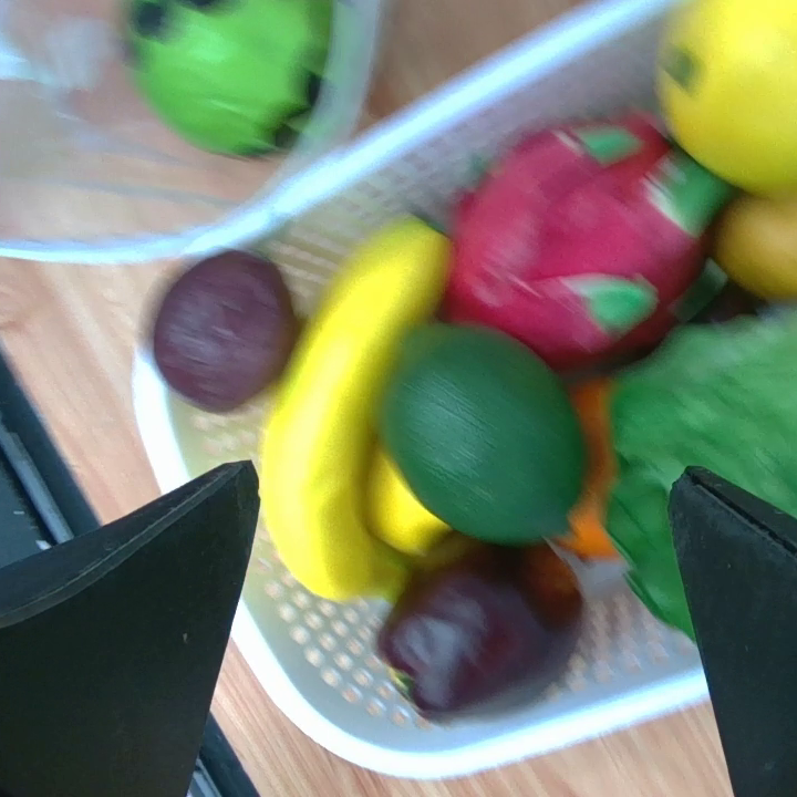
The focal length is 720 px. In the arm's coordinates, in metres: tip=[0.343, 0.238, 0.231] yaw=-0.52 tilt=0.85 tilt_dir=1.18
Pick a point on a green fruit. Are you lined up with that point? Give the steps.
Green fruit: at (483, 438)
Where the gripper would land if lowered straight down: (501, 437)
Gap right in the image ≈ -0.006 m
Gap up in the image ≈ -0.001 m
Image right, in the arm's axes = (cos(yaw), sin(yaw)) = (cos(-0.52), sin(-0.52)) = (0.868, -0.497)
Image up, in the arm's axes = (-sin(yaw), cos(yaw)) = (0.497, 0.868)
Move = gap right * image right + gap up * image up = -0.006 * (0.868, -0.497) + (-0.001) * (0.497, 0.868) = (-0.006, 0.002) m
Goal = tip + move = (0.343, 0.238) + (-0.006, 0.002) = (0.337, 0.240) m
Distance to move = sqrt((-0.006)^2 + 0.002^2) = 0.006 m
Lined up (within 0.02 m)? 0.006 < 0.02, so yes
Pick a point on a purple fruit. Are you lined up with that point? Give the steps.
Purple fruit: at (227, 322)
Where the gripper would land if lowered straight down: (501, 437)
Gap right in the image ≈ -0.101 m
Gap up in the image ≈ 0.039 m
Image right, in the arm's axes = (cos(yaw), sin(yaw)) = (cos(-0.52), sin(-0.52)) = (0.868, -0.497)
Image up, in the arm's axes = (-sin(yaw), cos(yaw)) = (0.497, 0.868)
Move = gap right * image right + gap up * image up = -0.101 * (0.868, -0.497) + 0.039 * (0.497, 0.868) = (-0.068, 0.084) m
Goal = tip + move = (0.343, 0.238) + (-0.068, 0.084) = (0.275, 0.322) m
Distance to move = sqrt((-0.068)^2 + 0.084^2) = 0.108 m
Lined up (within 0.02 m)? 0.108 >= 0.02, so no
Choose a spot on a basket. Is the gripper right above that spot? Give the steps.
Basket: at (576, 73)
Where the gripper would land if lowered straight down: (501, 437)
Gap right in the image ≈ 0.024 m
Gap up in the image ≈ 0.131 m
Image right, in the arm's axes = (cos(yaw), sin(yaw)) = (cos(-0.52), sin(-0.52)) = (0.868, -0.497)
Image up, in the arm's axes = (-sin(yaw), cos(yaw)) = (0.497, 0.868)
Move = gap right * image right + gap up * image up = 0.024 * (0.868, -0.497) + 0.131 * (0.497, 0.868) = (0.086, 0.102) m
Goal = tip + move = (0.343, 0.238) + (0.086, 0.102) = (0.429, 0.340) m
Distance to move = sqrt(0.086^2 + 0.102^2) = 0.133 m
Lined up (within 0.02 m)? 0.133 >= 0.02, so no
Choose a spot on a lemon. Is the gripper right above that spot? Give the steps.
Lemon: at (793, 75)
Where the gripper would land if lowered straight down: (501, 437)
Gap right in the image ≈ 0.089 m
Gap up in the image ≈ 0.108 m
Image right, in the arm's axes = (cos(yaw), sin(yaw)) = (cos(-0.52), sin(-0.52)) = (0.868, -0.497)
Image up, in the arm's axes = (-sin(yaw), cos(yaw)) = (0.497, 0.868)
Move = gap right * image right + gap up * image up = 0.089 * (0.868, -0.497) + 0.108 * (0.497, 0.868) = (0.131, 0.050) m
Goal = tip + move = (0.343, 0.238) + (0.131, 0.050) = (0.474, 0.288) m
Distance to move = sqrt(0.131^2 + 0.050^2) = 0.140 m
Lined up (within 0.02 m)? 0.140 >= 0.02, so no
